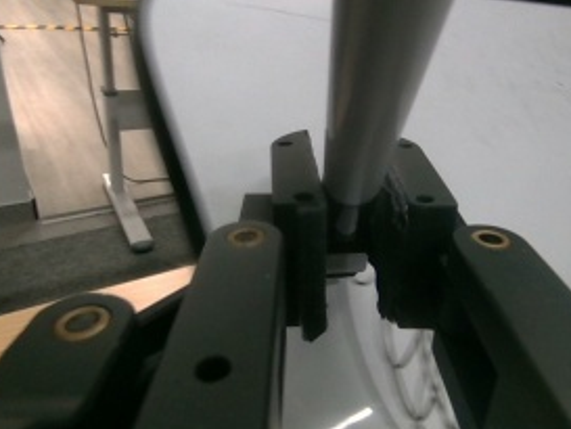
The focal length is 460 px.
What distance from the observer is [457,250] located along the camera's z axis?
7.6 cm

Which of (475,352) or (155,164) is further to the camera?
(155,164)

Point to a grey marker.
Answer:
(385, 78)

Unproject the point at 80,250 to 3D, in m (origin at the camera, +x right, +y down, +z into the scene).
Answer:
(-0.572, 0.100, 1.305)

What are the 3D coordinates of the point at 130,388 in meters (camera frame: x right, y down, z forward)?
(-0.021, 0.024, 0.063)

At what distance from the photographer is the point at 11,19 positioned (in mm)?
2755

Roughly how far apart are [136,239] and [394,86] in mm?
1354

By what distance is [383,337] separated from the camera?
119 millimetres

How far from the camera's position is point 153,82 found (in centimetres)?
11.5

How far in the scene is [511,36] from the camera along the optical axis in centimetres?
20.3

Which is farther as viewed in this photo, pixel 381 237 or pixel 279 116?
pixel 279 116

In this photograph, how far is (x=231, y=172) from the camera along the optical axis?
0.116 metres

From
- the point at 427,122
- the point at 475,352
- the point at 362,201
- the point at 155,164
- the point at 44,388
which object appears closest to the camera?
the point at 44,388

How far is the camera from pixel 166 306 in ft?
0.262

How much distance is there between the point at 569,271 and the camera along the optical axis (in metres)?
0.163

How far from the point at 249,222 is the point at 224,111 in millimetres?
48

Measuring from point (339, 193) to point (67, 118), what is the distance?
2083 mm

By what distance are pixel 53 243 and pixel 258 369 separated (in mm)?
1414
